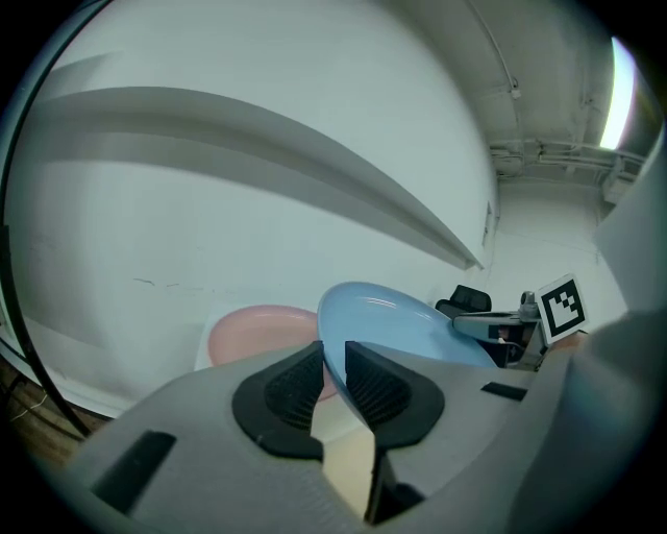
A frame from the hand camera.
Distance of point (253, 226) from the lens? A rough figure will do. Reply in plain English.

Point (253, 226) has a depth from the camera of 0.45 m.

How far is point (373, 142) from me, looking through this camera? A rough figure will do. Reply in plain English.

Looking through the camera, point (373, 142) is about 0.41 m away.

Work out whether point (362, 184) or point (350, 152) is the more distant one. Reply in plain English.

Checking point (362, 184) against point (350, 152), the farther from the camera turns out to be point (362, 184).

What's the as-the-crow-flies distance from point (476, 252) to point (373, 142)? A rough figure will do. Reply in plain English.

The direct distance between point (476, 252) and point (373, 142) works out to 1.66 m.

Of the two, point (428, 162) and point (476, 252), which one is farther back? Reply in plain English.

Between point (428, 162) and point (476, 252), the one lying at greater depth is point (476, 252).

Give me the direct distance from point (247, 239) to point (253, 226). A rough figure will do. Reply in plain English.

The direct distance between point (247, 239) and point (253, 226) works out to 0.04 m.

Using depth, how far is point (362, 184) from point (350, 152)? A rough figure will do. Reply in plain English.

The distance from point (362, 184) to point (350, 152) is 0.22 m.

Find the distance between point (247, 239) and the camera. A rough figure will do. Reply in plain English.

The camera sees point (247, 239) at a depth of 0.45 m.

